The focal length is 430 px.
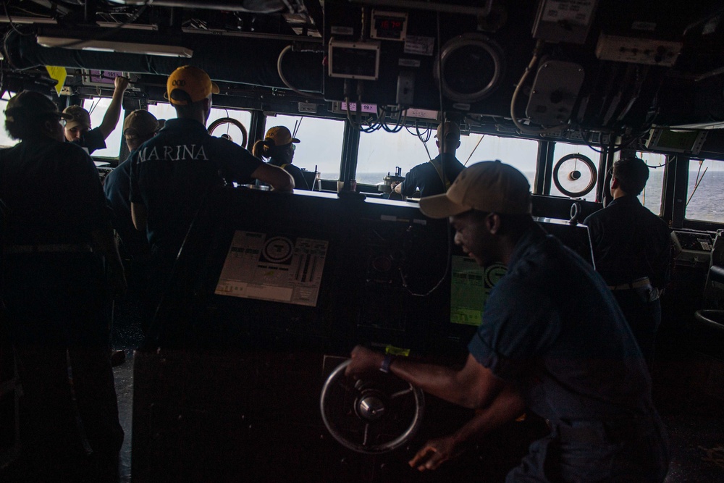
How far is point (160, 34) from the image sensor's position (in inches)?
91.7

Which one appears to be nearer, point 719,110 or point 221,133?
point 719,110

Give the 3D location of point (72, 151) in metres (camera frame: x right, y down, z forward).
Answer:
(-1.27, -0.39, 1.87)

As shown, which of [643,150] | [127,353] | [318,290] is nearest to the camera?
[318,290]

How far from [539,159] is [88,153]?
5.07m

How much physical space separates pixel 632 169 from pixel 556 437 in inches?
83.7

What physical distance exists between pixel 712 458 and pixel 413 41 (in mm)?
2886

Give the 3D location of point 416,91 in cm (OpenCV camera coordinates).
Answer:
(28, -77, 218)

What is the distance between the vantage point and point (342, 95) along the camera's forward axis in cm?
222

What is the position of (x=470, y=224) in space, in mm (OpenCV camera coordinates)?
(294, -45, 1157)

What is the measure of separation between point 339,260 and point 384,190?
12.5 ft

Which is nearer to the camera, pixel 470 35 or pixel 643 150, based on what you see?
pixel 470 35

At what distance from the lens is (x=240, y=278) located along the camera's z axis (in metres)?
1.52

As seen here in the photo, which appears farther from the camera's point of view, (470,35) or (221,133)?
(221,133)

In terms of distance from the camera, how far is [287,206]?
158 centimetres

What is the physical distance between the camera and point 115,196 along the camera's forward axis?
255 cm

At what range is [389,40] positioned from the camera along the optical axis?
6.67 feet

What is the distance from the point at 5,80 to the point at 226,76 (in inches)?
53.4

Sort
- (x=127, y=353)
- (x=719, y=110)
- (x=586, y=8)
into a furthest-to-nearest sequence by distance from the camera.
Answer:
(x=127, y=353) > (x=719, y=110) > (x=586, y=8)

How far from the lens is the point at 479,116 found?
14.3 ft

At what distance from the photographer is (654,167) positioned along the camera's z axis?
5191mm

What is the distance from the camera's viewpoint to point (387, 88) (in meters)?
2.16

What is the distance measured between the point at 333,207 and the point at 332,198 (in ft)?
0.15
